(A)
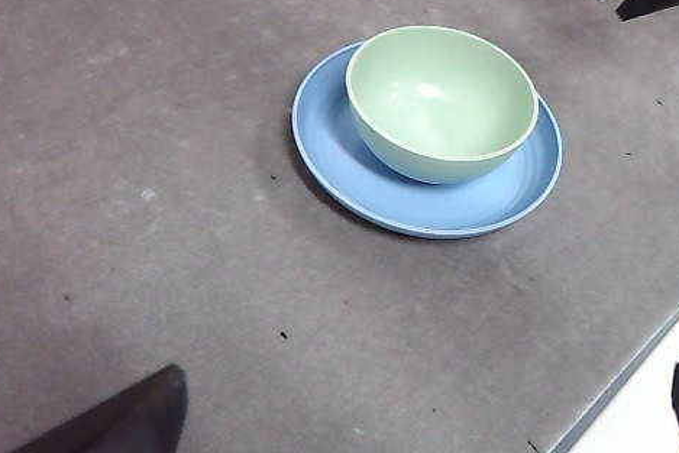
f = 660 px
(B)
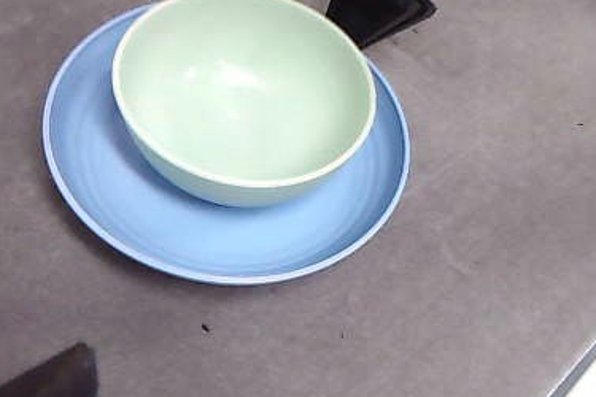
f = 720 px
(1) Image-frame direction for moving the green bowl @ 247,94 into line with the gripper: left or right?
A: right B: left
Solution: A: right
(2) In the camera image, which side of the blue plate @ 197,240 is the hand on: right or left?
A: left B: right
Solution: B: right
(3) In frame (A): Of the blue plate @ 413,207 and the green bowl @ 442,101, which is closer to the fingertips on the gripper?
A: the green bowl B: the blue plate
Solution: B: the blue plate
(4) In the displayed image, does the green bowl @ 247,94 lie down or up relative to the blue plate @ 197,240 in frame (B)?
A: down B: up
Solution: B: up
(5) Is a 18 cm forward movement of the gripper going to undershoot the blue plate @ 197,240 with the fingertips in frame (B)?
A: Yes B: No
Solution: A: Yes
